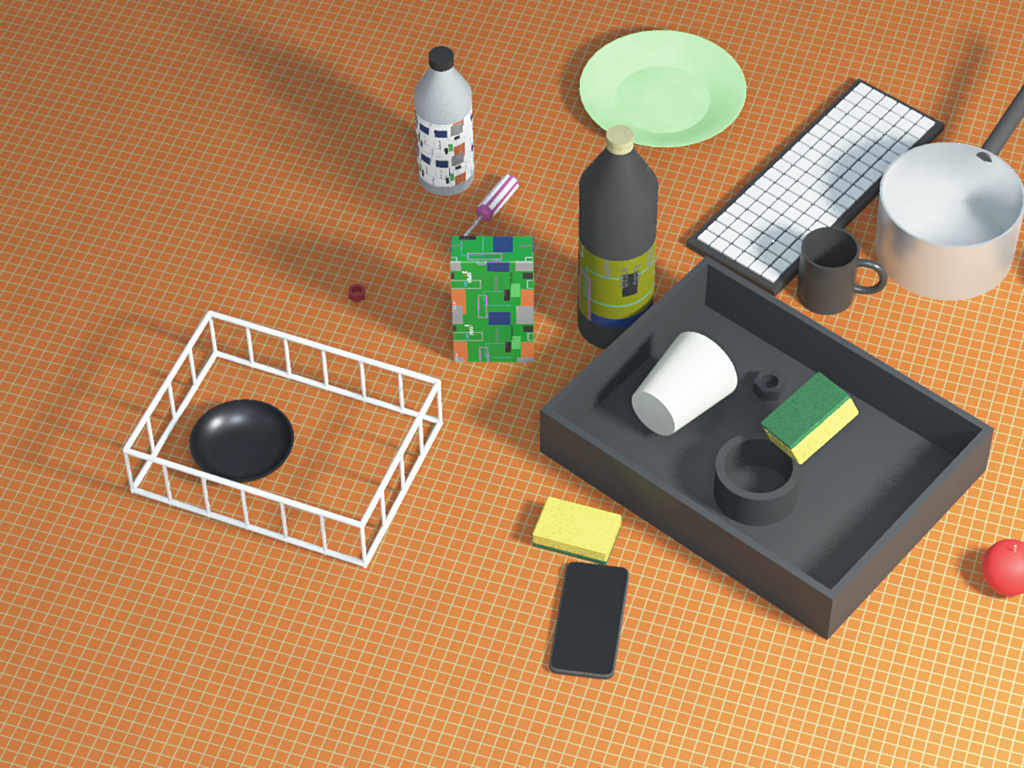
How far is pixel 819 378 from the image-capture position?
3.054 meters

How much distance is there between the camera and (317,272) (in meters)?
3.309

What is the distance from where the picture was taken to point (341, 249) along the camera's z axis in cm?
333.2

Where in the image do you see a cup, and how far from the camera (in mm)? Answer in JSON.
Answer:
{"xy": [684, 384], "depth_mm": 3090}

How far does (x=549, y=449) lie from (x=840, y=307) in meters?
0.404

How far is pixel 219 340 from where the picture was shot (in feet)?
10.638

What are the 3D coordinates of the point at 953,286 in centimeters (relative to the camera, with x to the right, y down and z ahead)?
(51.7, -11.4, 325.0)

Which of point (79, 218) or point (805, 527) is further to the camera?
point (79, 218)

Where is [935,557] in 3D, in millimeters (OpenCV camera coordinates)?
(463, 190, 3032)

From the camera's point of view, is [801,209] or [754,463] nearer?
[754,463]

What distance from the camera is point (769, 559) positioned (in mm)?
2942

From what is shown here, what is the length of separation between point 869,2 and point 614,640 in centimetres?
106.2

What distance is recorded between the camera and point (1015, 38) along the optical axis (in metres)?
3.553

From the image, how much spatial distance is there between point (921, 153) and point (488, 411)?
2.014 ft

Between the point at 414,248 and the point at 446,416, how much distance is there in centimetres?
26.3

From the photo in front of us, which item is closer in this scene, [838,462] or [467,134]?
[838,462]

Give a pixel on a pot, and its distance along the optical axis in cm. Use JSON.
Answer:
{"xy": [951, 215], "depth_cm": 335.2}

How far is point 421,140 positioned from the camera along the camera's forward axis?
333.2 cm

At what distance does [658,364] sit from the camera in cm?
311.9
